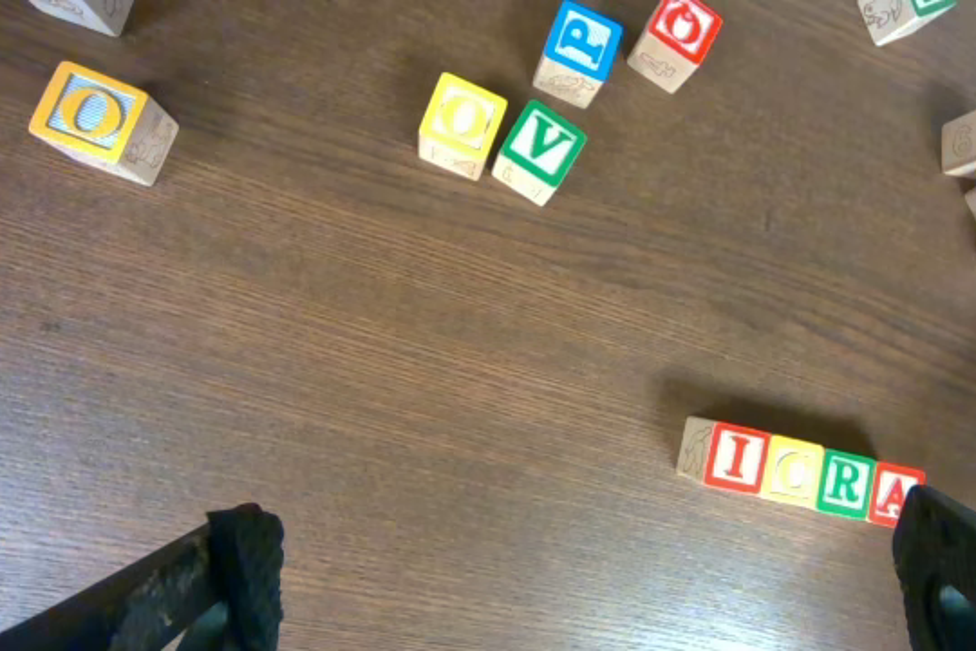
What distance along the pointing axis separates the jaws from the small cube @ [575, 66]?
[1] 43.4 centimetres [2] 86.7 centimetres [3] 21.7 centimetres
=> 3
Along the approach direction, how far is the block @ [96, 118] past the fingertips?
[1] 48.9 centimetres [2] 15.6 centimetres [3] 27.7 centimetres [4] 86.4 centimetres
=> 2
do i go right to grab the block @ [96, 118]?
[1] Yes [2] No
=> 2
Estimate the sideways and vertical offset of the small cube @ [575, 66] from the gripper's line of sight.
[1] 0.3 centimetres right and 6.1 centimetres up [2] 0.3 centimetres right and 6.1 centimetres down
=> 1
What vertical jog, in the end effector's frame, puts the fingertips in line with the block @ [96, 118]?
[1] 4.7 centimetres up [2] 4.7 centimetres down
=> 1
